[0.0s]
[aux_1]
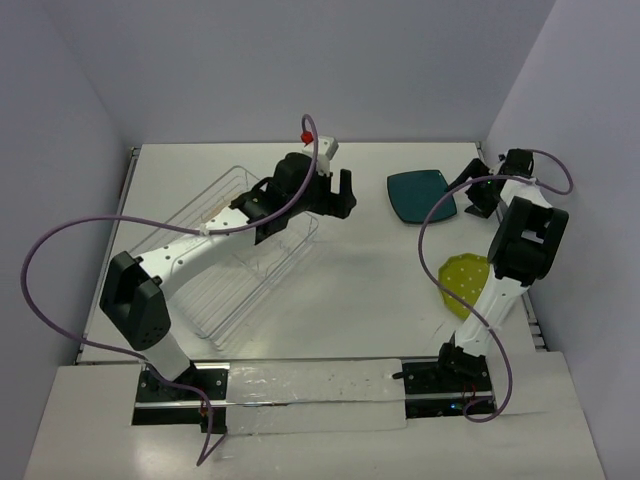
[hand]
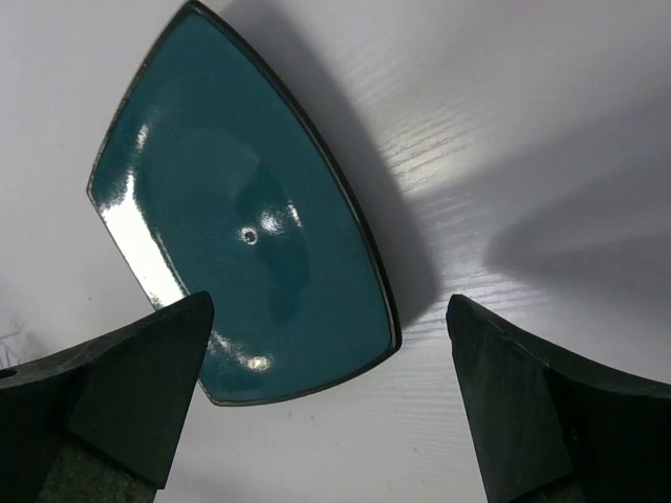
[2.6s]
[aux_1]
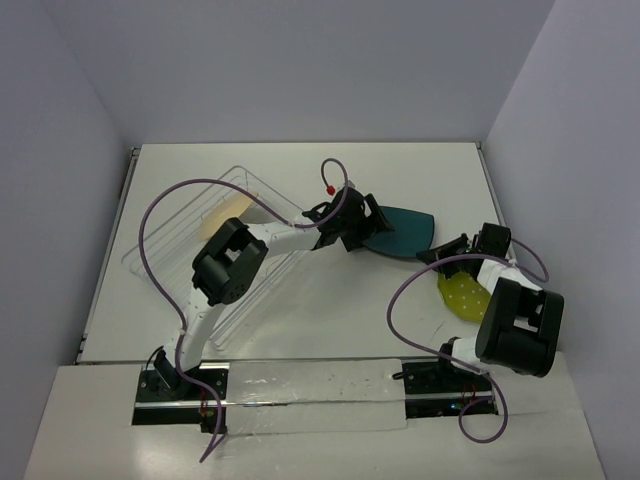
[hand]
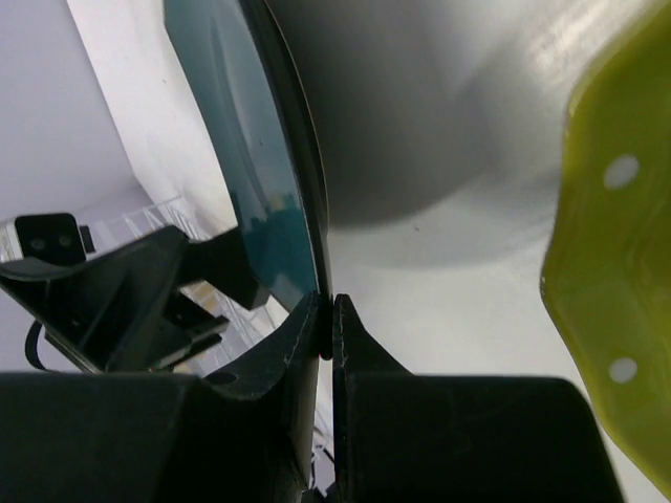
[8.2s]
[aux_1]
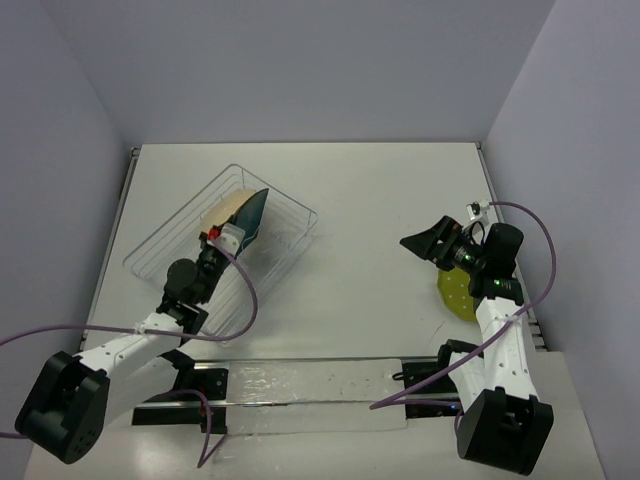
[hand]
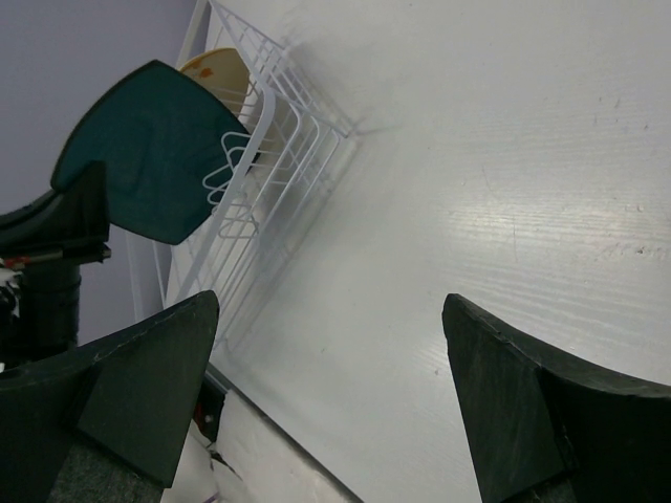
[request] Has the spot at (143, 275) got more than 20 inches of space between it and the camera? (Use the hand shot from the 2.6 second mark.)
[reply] no
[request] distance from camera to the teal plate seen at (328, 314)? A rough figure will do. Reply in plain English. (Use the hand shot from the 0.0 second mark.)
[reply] Seen from the camera, the teal plate seen at (328, 314) lies at a depth of 7 inches.
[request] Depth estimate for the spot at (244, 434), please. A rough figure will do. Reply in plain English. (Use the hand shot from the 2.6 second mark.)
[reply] The camera sees the spot at (244, 434) at a depth of 2 inches.
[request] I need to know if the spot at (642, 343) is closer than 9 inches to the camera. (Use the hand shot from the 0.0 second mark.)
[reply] yes
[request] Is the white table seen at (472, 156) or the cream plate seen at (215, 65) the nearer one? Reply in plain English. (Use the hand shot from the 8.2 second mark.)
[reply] Weighing the white table seen at (472, 156) against the cream plate seen at (215, 65) for camera distance, the nearer is the white table.
